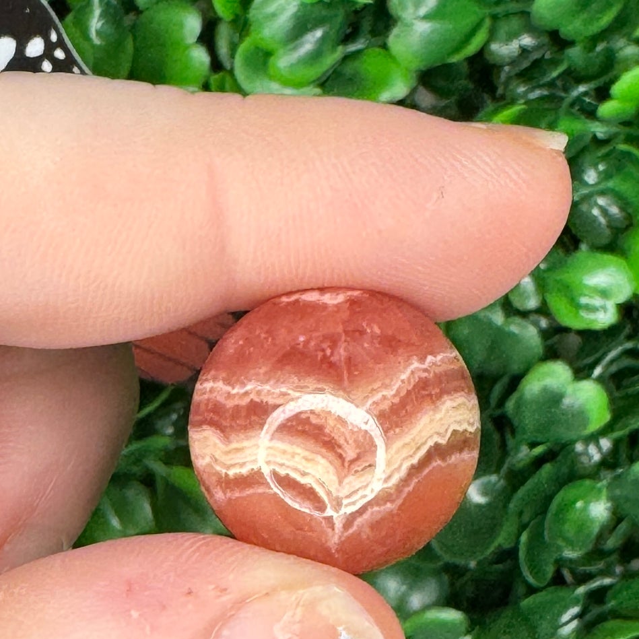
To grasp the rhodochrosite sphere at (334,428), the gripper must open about 0.8in.
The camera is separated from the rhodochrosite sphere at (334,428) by 4.7in.
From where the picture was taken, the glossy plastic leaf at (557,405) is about 5.7in away.
